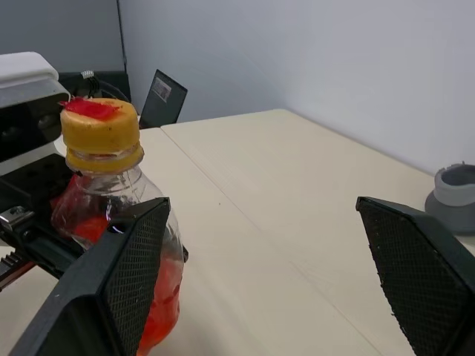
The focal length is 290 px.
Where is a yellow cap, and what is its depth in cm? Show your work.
Location: (87, 135)
Opposite edges: (64, 141), (138, 130)
Size in pixels = √((138 - 64)² + (141 - 130)²) = 75 px
Physical size ≈ 2.6 cm
Distance from the camera = focal length · physical size / size in pixels = 290 · 2.6 / 75 = 10.1 cm
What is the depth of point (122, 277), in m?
0.066
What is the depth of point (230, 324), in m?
0.271
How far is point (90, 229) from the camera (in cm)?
11.9
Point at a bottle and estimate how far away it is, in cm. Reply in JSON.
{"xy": [105, 153], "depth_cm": 10.4}
